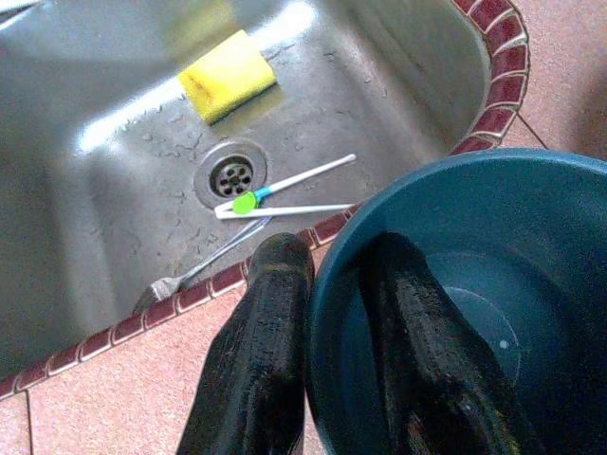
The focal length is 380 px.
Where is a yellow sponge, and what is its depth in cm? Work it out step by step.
Position in the image: (232, 71)
Edges: (191, 100), (260, 54)
Apparent size = sqrt((260 - 191)^2 + (100 - 54)^2) = 83 px
True size ≈ 9.0 cm
Depth = focal length * true size / apparent size = 380 * 9.0 / 83 = 41.2 cm
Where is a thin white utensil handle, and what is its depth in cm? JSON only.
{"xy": [306, 209], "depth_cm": 37.4}
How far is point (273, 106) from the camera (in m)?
0.420
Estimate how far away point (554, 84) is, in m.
0.181
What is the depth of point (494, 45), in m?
0.204
